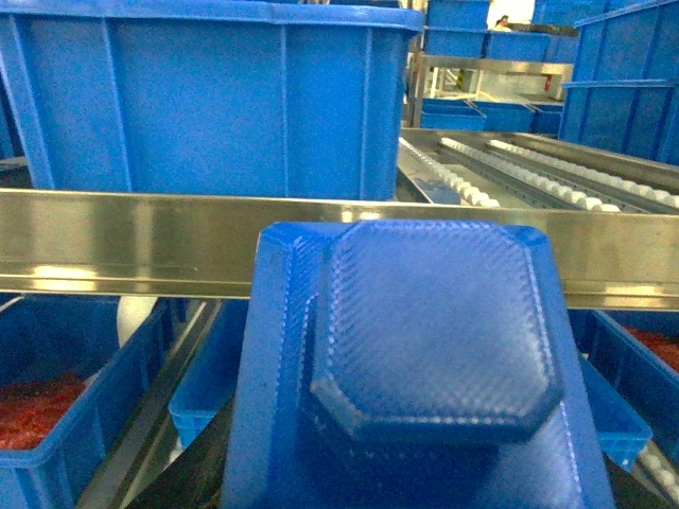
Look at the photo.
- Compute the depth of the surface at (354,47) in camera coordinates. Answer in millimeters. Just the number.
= 328
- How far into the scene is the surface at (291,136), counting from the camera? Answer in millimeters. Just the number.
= 354
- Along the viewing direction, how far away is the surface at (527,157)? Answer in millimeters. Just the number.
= 1007
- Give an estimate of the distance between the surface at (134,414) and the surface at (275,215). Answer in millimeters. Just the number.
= 740
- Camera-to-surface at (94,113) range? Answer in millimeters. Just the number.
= 341
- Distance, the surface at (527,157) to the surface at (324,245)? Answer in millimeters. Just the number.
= 1057
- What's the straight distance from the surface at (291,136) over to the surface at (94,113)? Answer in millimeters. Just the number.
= 157
